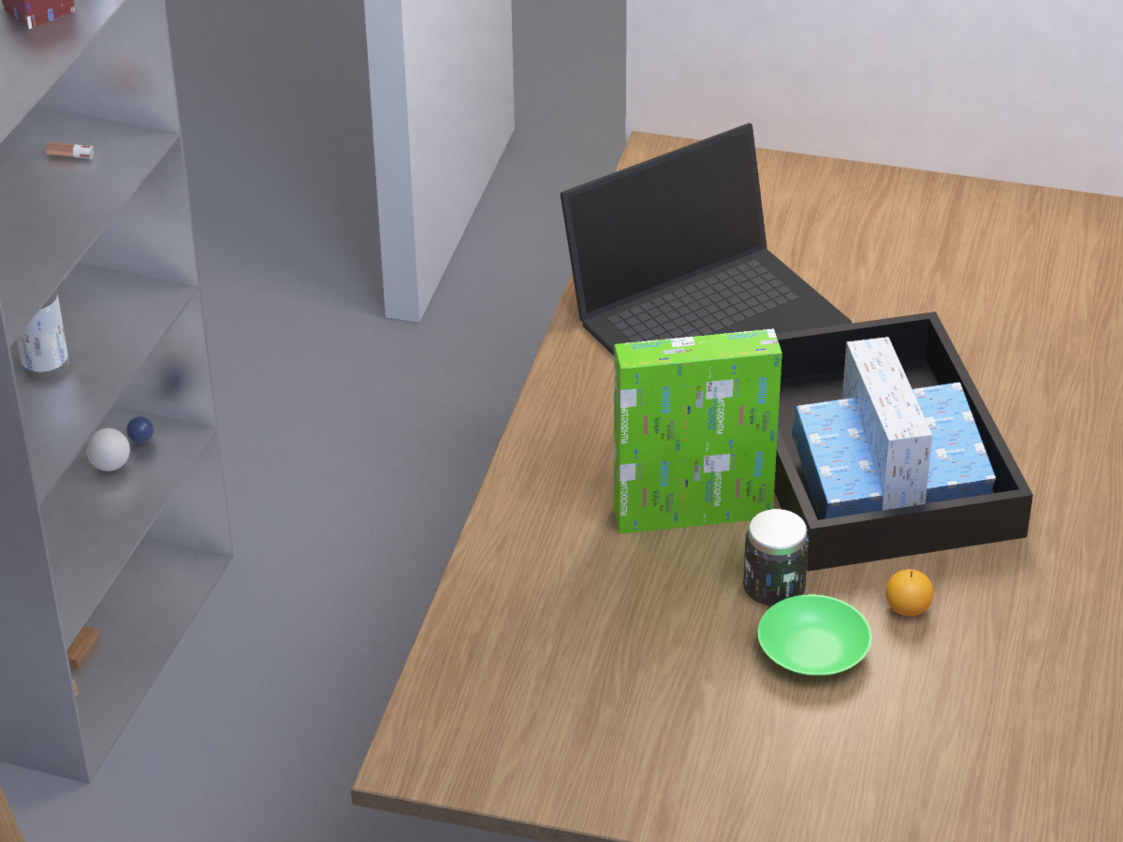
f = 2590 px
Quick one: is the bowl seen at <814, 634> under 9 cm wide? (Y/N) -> N
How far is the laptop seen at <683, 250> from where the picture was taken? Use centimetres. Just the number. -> 380
